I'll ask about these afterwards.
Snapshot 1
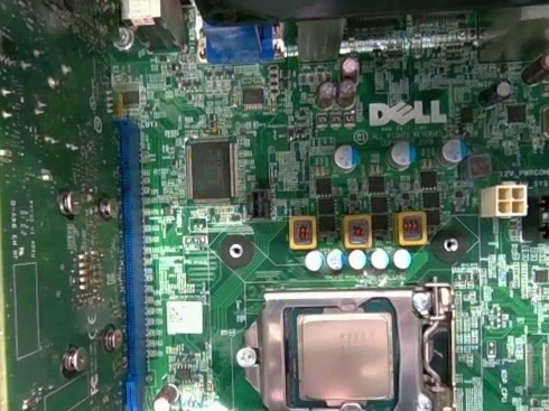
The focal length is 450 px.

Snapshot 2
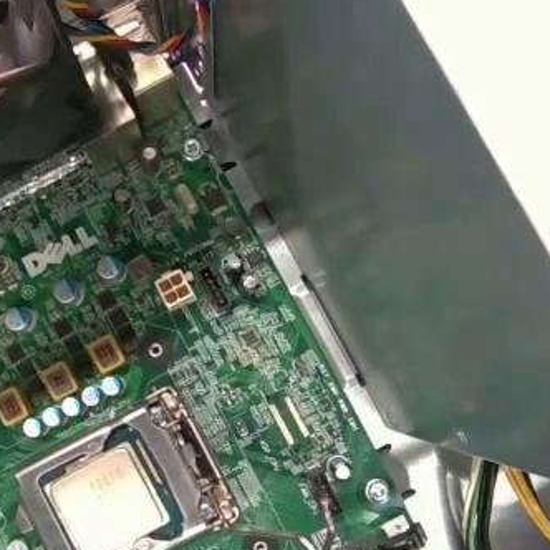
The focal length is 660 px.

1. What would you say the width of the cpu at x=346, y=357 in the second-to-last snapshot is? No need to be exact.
3 cm
